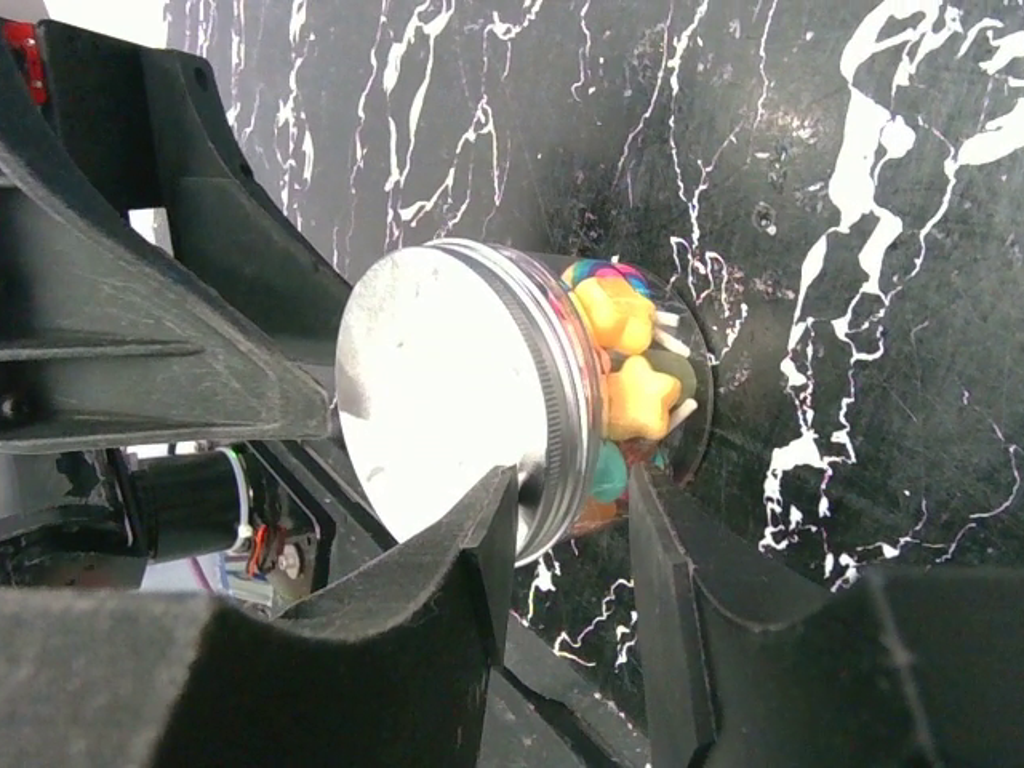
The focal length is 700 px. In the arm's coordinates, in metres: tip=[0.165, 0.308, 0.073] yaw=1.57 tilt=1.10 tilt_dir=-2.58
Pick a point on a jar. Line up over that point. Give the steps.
Jar: pixel (522, 359)
Spot straight below the gripper: (574, 479)
Error right in the image: about -0.005 m
Error up in the image: about 0.026 m
Image right, in the arm's axes = (cos(yaw), sin(yaw)) = (cos(1.57), sin(1.57)) = (0.001, 1.000)
Image up, in the arm's axes = (-sin(yaw), cos(yaw)) = (-1.000, 0.001)
Move = error right * image right + error up * image up = -0.005 * (0.001, 1.000) + 0.026 * (-1.000, 0.001) = (-0.026, -0.005) m
Target = tip + move = (0.165, 0.308) + (-0.026, -0.005) = (0.139, 0.303) m
Length of the move = sqrt((-0.026)^2 + (-0.005)^2) = 0.026 m
Lined up already (within 0.02 m)? 0.026 >= 0.02, so no
